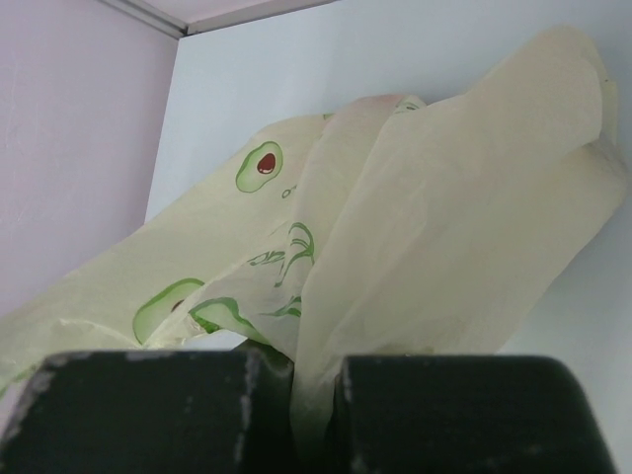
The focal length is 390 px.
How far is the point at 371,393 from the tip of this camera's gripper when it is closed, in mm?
116

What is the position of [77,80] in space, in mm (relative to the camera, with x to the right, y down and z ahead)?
(-422, -275, 688)

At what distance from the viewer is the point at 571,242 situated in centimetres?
25.4

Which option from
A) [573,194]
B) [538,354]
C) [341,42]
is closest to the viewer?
[573,194]

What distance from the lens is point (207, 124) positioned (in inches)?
27.78

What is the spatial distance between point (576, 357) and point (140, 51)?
0.838m

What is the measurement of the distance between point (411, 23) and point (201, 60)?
458 mm

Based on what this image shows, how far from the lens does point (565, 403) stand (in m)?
0.032

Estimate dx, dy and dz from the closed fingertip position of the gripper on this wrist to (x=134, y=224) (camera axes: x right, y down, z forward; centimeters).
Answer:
(-38.0, -4.0, 66.8)

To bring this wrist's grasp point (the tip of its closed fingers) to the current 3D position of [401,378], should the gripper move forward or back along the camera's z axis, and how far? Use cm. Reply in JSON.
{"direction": "back", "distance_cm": 11.6}

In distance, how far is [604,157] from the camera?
0.275 m

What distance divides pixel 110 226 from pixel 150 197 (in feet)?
0.321

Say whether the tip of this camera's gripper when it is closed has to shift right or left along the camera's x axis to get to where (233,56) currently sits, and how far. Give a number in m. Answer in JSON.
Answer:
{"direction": "left", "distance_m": 0.142}

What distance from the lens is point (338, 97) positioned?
50.0 centimetres

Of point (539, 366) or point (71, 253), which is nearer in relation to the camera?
point (539, 366)

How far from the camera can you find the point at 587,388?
291 millimetres

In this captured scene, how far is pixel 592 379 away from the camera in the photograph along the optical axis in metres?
0.290

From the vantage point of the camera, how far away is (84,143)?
2.353 feet

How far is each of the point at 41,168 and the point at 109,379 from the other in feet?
2.641

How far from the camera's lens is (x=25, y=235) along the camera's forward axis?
0.684m

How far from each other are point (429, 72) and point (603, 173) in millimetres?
213

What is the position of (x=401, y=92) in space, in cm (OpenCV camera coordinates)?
(9.6, -16.1, 43.6)

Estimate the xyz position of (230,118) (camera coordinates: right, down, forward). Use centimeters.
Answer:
(-14.5, -19.9, 65.8)

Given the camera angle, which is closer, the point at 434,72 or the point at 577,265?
the point at 577,265

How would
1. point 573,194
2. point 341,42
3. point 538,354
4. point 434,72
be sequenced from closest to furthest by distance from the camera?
point 573,194 < point 538,354 < point 434,72 < point 341,42

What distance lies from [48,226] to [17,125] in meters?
0.177

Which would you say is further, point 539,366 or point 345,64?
point 345,64
